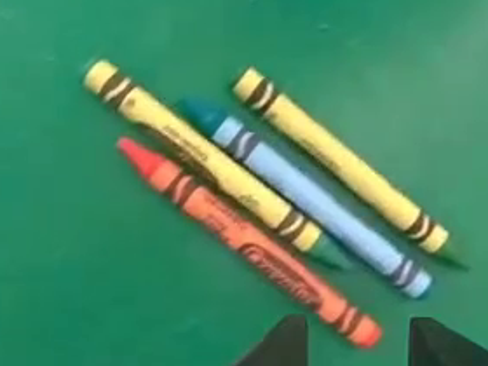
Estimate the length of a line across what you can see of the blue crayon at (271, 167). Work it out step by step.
True span ≈ 8.9 cm
Edge pixels: (187, 100), (426, 289)
Apparent span = √((426 - 187)² + (289 - 100)²) = 305 px
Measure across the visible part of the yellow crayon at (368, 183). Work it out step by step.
True span ≈ 8.4 cm
Edge pixels: (241, 79), (455, 254)
Apparent span = √((455 - 241)² + (254 - 79)²) = 276 px
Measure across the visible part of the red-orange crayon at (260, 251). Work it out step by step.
True span ≈ 9.4 cm
Edge pixels: (119, 140), (375, 341)
Apparent span = √((375 - 119)² + (341 - 140)²) = 325 px
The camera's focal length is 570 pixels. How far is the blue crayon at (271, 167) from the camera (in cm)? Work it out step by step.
Depth = focal length · true span / apparent span = 570 · 8.9 / 305 = 16.6 cm
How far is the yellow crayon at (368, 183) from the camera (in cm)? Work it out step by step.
Depth = focal length · true span / apparent span = 570 · 8.4 / 276 = 17.3 cm
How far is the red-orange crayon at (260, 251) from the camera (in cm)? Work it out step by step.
Depth = focal length · true span / apparent span = 570 · 9.4 / 325 = 16.5 cm
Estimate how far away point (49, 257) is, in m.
0.154
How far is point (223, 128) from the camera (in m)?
0.158
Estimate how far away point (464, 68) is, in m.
0.181
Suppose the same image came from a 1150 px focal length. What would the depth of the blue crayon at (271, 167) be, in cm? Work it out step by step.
Depth = focal length · true span / apparent span = 1150 · 8.9 / 305 = 33.6 cm
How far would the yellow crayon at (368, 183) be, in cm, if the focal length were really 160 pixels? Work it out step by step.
Depth = focal length · true span / apparent span = 160 · 8.4 / 276 = 4.9 cm
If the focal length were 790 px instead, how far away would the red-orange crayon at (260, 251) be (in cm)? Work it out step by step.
Depth = focal length · true span / apparent span = 790 · 9.4 / 325 = 22.8 cm
